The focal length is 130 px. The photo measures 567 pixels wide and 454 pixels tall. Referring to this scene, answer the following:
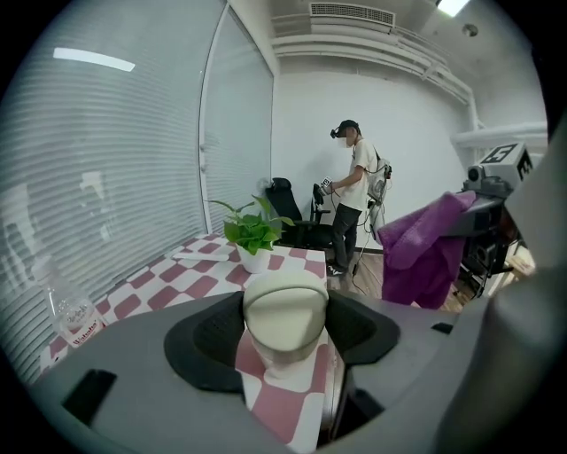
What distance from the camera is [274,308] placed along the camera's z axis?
0.232 feet

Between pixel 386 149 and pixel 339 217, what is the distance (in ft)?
3.623

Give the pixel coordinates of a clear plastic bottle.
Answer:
(73, 312)

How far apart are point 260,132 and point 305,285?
1489 millimetres

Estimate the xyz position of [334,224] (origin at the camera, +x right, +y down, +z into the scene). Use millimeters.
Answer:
(488, -12, 1258)

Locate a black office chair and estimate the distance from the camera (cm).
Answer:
(287, 207), 164.0 cm

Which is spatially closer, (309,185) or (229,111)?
(229,111)

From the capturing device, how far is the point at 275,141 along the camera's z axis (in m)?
1.483

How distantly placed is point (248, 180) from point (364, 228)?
1.563m

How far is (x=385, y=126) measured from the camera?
1142mm

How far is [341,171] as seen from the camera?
1.493 meters

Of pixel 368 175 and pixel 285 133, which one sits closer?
pixel 368 175

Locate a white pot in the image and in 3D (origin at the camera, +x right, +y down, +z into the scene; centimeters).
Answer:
[254, 260], at (-8.1, 9.3, 35.3)

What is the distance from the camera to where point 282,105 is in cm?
131.4

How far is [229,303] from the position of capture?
0.067 m

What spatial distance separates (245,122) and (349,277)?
181.8cm

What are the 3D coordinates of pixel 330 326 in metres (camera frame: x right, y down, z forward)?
(0.031, 0.069, 0.076)

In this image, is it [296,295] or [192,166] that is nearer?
[296,295]

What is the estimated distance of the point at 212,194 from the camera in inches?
27.36

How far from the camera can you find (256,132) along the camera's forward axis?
1.088 metres
